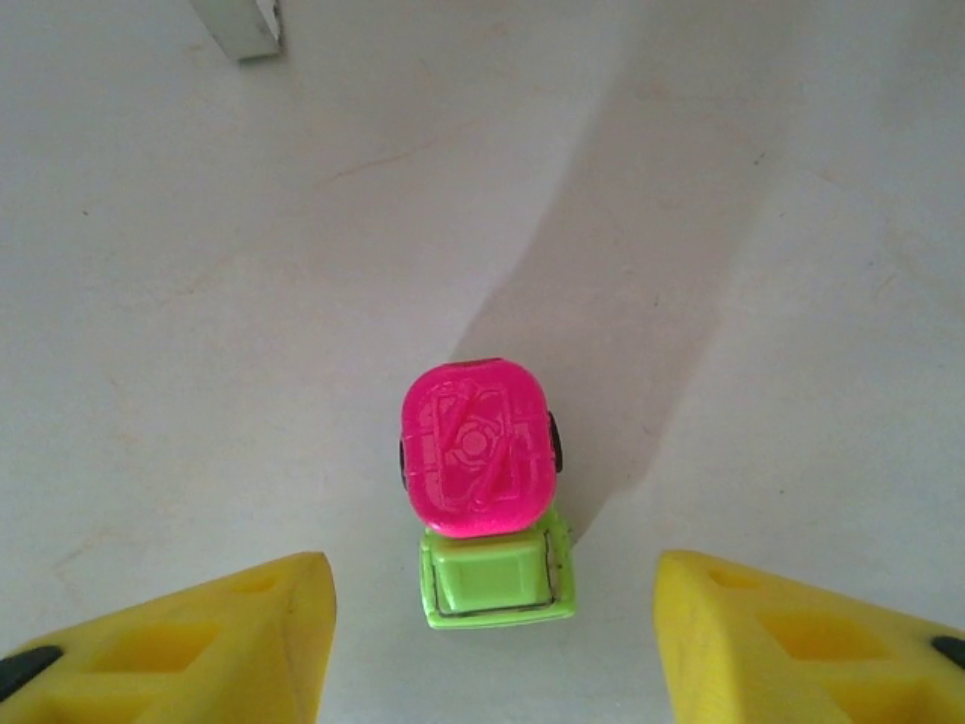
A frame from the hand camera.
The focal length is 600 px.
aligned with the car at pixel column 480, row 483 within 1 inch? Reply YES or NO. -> YES
